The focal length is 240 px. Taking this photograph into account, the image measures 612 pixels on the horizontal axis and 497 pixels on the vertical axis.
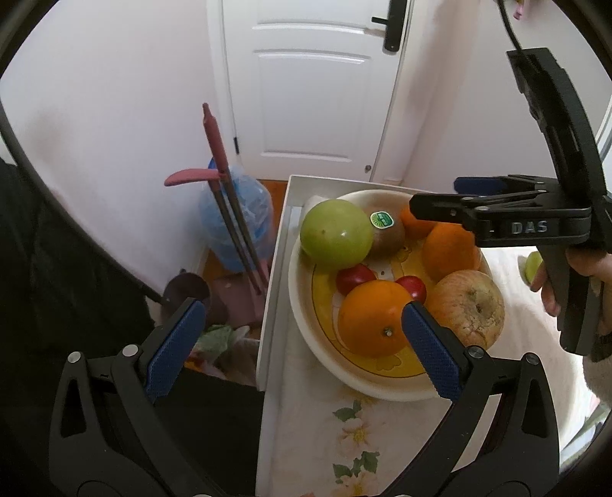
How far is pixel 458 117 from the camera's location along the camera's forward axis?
657mm

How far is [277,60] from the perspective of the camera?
2.560ft

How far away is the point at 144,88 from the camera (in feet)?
1.435

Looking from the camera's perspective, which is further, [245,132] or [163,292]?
[245,132]

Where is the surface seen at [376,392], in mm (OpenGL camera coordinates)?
(46, -102, -121)

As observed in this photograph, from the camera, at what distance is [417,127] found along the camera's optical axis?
3.185 ft

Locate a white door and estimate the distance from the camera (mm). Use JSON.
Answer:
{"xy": [317, 88], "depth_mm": 882}

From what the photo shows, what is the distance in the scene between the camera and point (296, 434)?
0.403 ft

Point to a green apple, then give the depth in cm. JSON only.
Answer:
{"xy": [336, 234], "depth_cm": 15.1}

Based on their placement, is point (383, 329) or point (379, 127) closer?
point (383, 329)

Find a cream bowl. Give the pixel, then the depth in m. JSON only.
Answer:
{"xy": [301, 306], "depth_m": 0.158}

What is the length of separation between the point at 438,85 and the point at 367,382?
1.109 metres

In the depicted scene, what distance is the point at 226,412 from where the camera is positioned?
0.240m

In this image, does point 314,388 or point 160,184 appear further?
point 160,184

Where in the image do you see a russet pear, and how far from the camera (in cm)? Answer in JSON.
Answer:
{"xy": [469, 307], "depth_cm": 12.3}

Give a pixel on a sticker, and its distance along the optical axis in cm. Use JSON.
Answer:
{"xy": [382, 220], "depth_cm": 19.4}

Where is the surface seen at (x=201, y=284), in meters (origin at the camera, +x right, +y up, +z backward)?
(-0.350, -0.171, -0.730)

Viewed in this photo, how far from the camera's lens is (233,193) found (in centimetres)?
40.3

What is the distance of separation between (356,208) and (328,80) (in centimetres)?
93.1

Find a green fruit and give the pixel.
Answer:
(533,265)

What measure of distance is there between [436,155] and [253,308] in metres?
0.991

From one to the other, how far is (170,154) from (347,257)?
2.455 ft

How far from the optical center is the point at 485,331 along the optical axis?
4.45 inches
